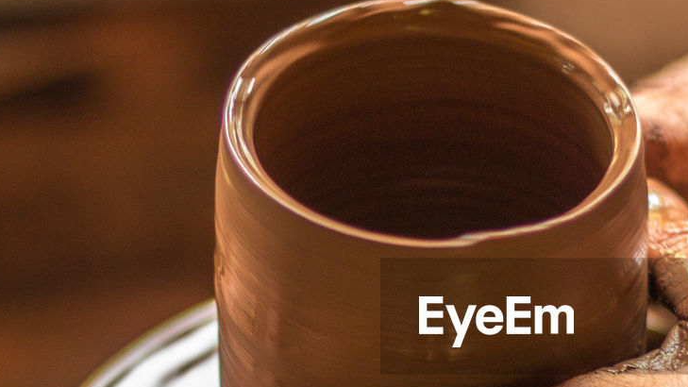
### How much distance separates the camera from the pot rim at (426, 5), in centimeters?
Its depth is about 54.8 cm.

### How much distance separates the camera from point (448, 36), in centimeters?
Its depth is about 55.0 cm.

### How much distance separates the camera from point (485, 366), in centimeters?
Its depth is about 50.1 cm.

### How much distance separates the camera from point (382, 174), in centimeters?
Its depth is about 57.5 cm.

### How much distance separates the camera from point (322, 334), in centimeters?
Its depth is about 50.1 cm.

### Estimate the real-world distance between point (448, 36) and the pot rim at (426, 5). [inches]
0.4 in

